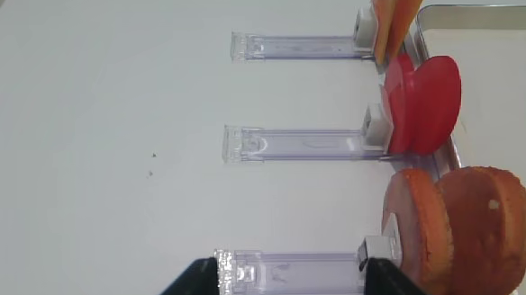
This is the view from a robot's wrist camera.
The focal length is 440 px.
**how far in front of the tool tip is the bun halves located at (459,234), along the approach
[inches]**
approximately 5.9in

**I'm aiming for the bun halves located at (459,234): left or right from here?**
right

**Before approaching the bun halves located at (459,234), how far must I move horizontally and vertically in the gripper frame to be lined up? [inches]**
right: 4.4in, down: 2.8in

